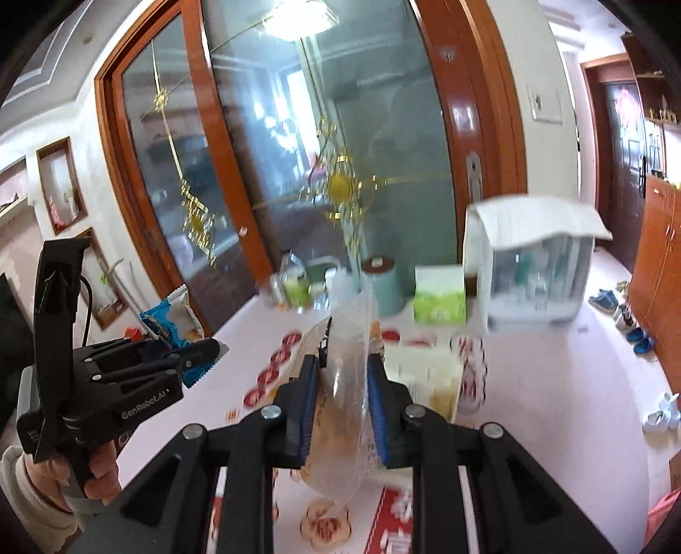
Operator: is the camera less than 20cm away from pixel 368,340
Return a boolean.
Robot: True
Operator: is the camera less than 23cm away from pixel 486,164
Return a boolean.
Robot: False
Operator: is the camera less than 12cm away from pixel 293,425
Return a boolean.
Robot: True
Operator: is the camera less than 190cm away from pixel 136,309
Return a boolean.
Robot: True
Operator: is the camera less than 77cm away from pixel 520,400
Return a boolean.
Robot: True
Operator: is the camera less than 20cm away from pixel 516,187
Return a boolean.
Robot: False
